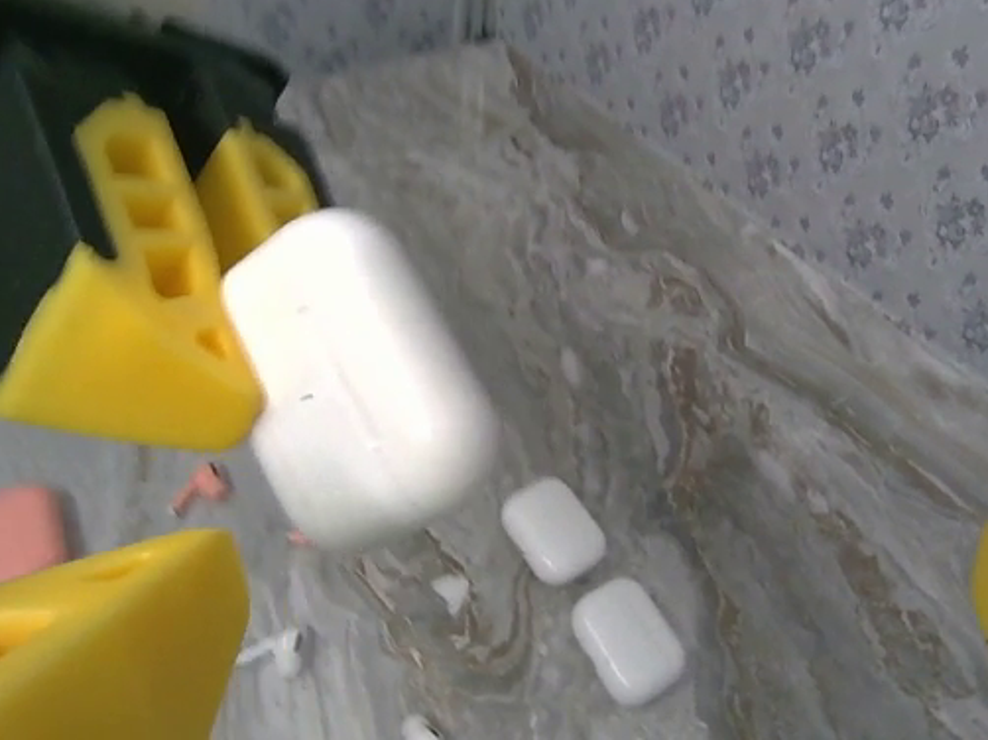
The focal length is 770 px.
The white earbud at (286, 646), relative to the gripper: left side or right side? Left, as far as I can tell.
please estimate depth for the white charging case at (376, 430) Maybe 5.0 inches.
is the white charging case at (376, 430) left of the jaws
Reply YES or NO. YES.
Work out how far the white earbud at (286, 646) is from the camera's viewpoint. Depth: 14.5 inches.
